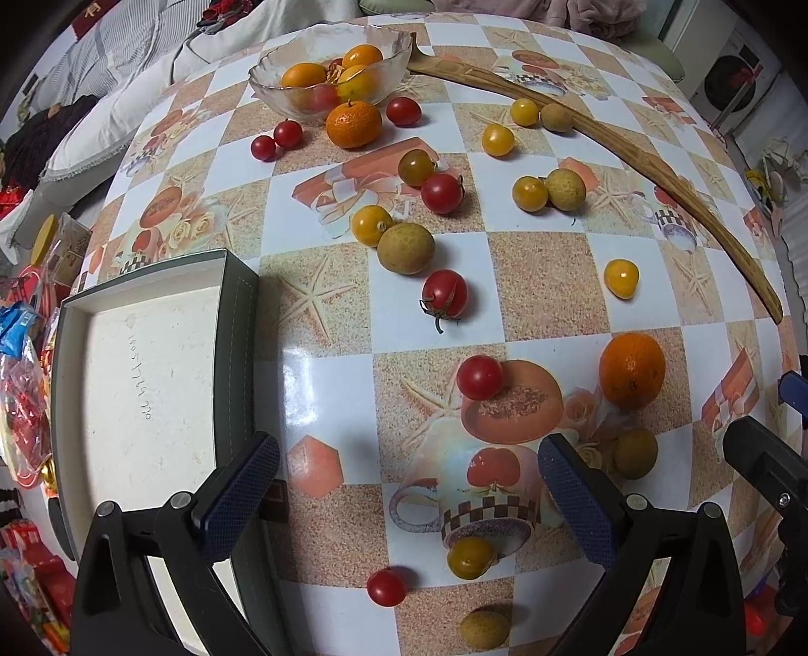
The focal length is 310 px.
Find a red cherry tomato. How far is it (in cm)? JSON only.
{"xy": [481, 377], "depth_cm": 13.0}
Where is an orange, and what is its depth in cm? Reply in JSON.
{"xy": [632, 361], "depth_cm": 11.6}
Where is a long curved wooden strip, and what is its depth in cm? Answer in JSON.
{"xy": [646, 165], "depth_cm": 16.2}
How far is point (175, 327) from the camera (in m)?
0.158
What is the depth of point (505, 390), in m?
0.146
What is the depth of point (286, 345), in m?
0.155
